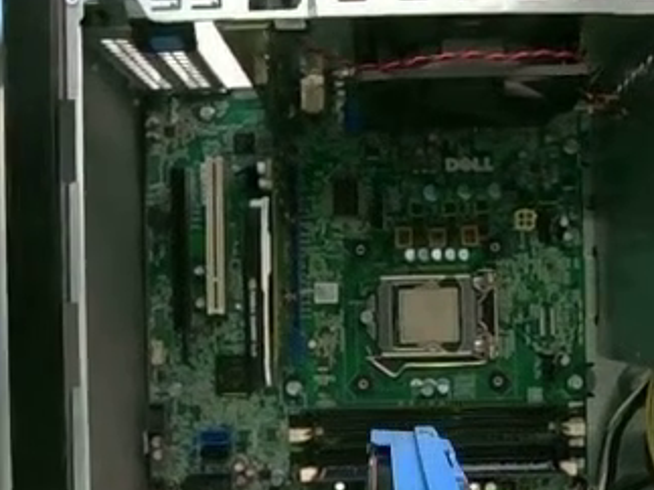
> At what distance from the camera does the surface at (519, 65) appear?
I'd say 30.7 cm.
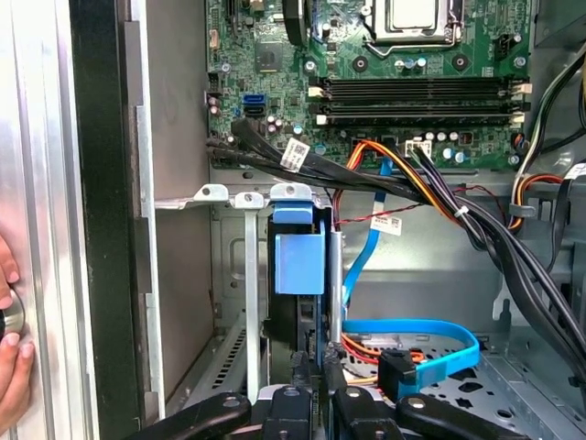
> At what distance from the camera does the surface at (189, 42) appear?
I'd say 25.2 cm.
